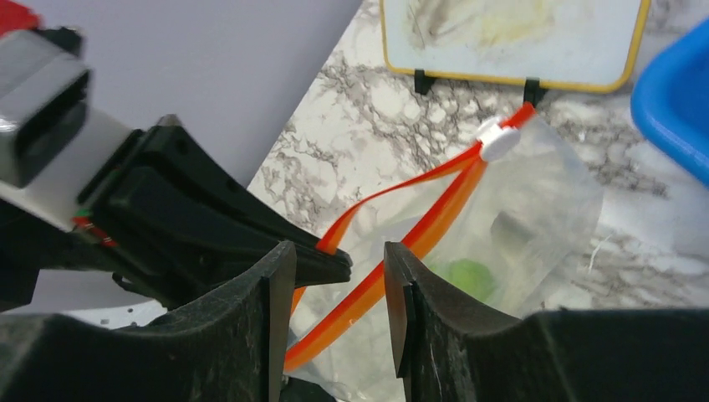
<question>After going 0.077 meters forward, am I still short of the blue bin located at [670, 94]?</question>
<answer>yes</answer>
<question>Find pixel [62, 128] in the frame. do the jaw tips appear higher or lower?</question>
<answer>lower</answer>
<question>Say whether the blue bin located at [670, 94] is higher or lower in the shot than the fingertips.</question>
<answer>higher</answer>
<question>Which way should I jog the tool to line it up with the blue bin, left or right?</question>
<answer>right</answer>
